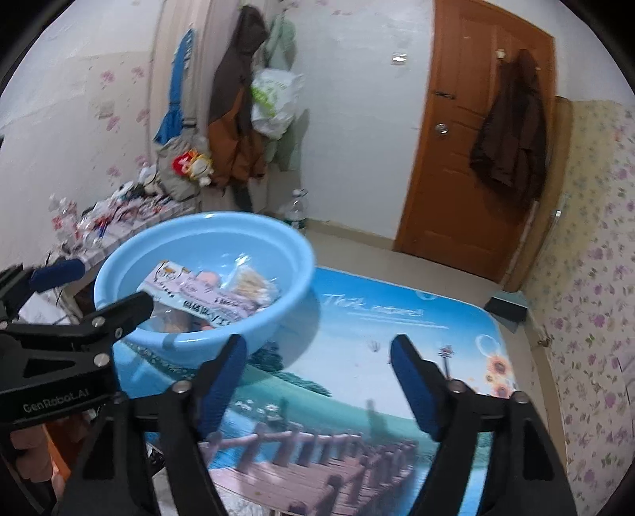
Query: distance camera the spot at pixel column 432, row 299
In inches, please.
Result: 14.2 inches.
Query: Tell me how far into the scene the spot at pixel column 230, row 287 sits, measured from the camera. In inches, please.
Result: About 11.4 inches from the camera.
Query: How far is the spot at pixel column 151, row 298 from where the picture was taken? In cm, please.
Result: About 13.2 centimeters from the camera.
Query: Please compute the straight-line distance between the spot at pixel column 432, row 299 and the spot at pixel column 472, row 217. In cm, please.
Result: Just about 127.0 centimeters.
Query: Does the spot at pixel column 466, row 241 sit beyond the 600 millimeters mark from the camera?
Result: yes
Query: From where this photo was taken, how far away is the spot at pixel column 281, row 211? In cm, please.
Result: Its depth is about 171.9 centimeters.
